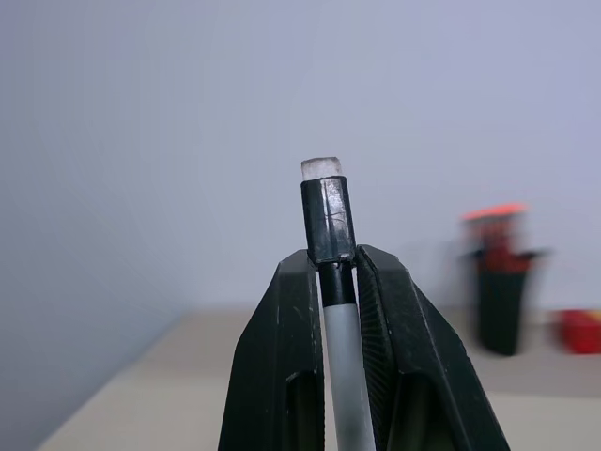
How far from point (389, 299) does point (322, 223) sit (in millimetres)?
38

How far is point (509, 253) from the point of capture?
0.41 meters

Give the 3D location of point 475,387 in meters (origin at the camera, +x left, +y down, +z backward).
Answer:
(-0.028, 0.026, -0.059)

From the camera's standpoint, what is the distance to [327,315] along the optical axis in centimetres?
10.0

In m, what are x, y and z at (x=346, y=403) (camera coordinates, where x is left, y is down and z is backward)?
(-0.012, 0.046, -0.096)

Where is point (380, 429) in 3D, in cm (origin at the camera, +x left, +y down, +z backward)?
(-1.4, 3.6, -6.6)

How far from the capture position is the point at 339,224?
104mm

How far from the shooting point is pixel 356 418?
3.72 inches

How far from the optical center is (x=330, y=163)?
0.364 feet

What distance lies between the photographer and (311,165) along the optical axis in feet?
0.36

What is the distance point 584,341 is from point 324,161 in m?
0.48

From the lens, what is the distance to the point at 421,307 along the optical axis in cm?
6.9

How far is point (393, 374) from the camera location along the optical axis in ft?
0.20

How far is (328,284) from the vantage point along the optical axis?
0.329ft

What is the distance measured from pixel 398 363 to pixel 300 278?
2.9 centimetres

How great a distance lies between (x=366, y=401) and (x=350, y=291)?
28 millimetres
